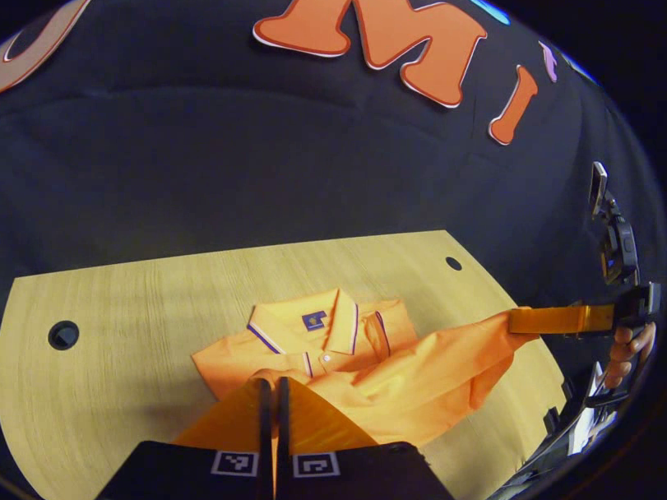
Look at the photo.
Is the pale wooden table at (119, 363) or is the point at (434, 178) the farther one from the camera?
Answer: That's the point at (434, 178).
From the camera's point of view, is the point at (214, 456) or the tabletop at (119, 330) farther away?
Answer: The tabletop at (119, 330) sits farther back.
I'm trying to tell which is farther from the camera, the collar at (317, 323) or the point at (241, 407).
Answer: The collar at (317, 323) is more distant.
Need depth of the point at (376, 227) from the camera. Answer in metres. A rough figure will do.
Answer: I'd say 0.58 m.
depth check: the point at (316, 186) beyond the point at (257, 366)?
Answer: Yes
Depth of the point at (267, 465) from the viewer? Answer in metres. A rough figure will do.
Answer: Looks like 0.05 m.
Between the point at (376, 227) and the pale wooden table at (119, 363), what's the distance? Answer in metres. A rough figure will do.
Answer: Estimated: 0.55 m.
